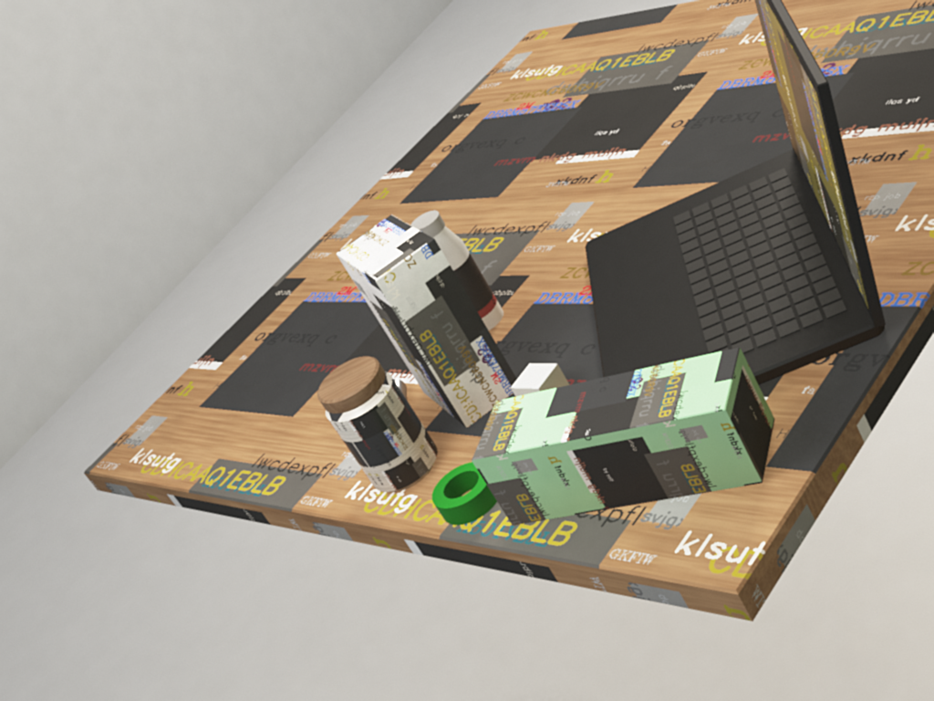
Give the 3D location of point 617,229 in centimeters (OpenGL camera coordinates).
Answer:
(14.6, 11.7, -139.7)

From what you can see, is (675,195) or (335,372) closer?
(335,372)

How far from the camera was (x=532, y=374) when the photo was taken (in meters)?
1.219

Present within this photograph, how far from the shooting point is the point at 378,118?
4.425 meters

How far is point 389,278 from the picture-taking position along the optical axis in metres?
1.192

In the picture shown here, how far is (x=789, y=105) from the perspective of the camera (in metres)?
1.245

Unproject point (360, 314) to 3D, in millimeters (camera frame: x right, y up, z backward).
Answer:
(-114, 39, -1552)

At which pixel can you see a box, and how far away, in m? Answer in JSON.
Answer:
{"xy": [429, 319], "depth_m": 1.218}

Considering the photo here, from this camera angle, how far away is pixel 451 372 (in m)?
1.241

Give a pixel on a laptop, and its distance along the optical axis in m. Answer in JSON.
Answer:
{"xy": [747, 249], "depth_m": 1.253}

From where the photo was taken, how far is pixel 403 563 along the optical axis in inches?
98.09

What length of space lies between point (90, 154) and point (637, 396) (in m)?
3.129

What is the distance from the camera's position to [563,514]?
109.3cm

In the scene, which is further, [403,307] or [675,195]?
[675,195]

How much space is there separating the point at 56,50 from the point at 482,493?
305.3 centimetres

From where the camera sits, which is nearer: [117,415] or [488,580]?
[488,580]

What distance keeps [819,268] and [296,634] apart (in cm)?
152.7

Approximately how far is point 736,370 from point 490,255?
0.537 metres

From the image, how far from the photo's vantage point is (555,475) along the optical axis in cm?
106.9
